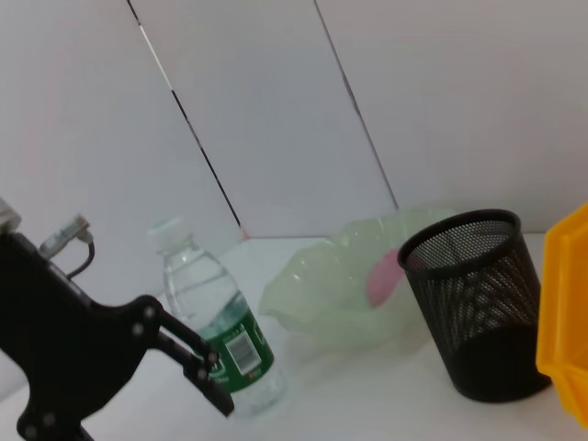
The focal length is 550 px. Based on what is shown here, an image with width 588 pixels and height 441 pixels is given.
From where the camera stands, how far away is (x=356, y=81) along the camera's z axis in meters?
0.631

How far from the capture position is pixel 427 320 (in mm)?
379

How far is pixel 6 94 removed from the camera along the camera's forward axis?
31.55 inches

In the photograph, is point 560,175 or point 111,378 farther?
point 560,175

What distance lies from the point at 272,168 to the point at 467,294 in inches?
21.14

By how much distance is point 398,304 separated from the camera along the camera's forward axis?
1.484 ft

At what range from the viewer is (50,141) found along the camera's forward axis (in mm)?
836

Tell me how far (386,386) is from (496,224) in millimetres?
152

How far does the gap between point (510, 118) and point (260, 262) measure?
1.496 feet

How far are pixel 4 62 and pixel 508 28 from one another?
2.240 feet

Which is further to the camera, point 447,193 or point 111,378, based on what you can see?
point 447,193

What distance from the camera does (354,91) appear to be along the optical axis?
0.643 metres

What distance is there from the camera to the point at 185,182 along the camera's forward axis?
3.139ft

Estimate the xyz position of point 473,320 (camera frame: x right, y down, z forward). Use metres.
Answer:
(0.109, 0.062, 0.351)

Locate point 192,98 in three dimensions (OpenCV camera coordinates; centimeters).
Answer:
(-17.6, -20.1, 91.2)

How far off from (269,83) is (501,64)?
336 mm

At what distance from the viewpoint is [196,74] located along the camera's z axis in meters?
0.866

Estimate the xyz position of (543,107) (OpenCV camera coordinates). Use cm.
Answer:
(21.1, -9.9, 48.7)

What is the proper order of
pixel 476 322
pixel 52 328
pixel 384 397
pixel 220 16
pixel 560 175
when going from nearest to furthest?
1. pixel 52 328
2. pixel 476 322
3. pixel 384 397
4. pixel 560 175
5. pixel 220 16

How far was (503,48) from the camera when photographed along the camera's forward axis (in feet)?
1.596

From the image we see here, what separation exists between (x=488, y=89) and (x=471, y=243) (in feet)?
0.599

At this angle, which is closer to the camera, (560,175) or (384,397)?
(384,397)

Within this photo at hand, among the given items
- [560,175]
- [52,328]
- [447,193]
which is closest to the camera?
[52,328]
